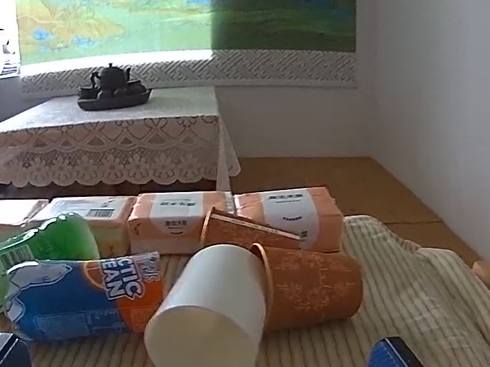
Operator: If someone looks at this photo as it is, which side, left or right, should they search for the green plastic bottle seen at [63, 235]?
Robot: left
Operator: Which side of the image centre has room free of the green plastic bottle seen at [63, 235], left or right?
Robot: right
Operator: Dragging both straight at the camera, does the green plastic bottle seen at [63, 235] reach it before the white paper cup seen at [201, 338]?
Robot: no
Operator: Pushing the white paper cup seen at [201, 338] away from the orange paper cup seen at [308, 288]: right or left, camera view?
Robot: left
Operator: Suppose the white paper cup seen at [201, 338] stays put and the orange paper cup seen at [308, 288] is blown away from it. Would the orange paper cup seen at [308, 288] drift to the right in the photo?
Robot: yes
